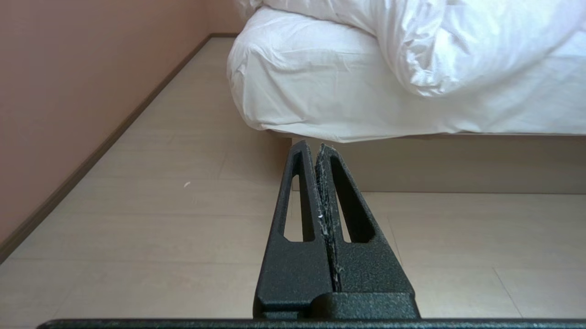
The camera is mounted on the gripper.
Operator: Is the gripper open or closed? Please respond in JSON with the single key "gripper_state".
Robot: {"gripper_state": "closed"}
Operator: As seen in the photo, which lies farther from the camera: the point at (386, 111) or the duvet at (439, 50)?
Robot: The point at (386, 111)
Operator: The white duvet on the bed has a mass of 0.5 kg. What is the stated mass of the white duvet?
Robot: The stated mass of the white duvet is 0.5 kg.
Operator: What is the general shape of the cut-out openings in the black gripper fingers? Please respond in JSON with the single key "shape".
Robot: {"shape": "elongated and tapered"}
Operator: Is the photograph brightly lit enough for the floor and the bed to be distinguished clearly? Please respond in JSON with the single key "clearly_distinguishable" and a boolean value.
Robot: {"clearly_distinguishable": true}
